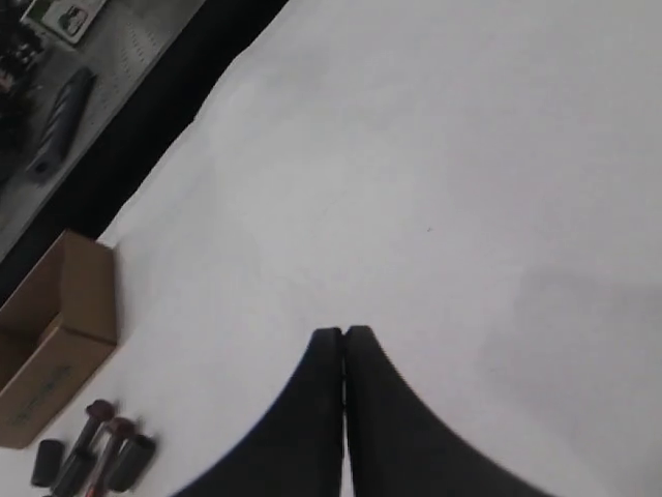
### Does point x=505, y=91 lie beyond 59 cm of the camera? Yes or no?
no

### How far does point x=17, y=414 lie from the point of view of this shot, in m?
0.427

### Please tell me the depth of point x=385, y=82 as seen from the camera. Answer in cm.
36.9

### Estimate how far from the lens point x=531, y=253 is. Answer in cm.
22.8

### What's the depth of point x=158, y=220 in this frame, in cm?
49.8

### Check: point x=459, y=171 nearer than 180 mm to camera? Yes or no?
no

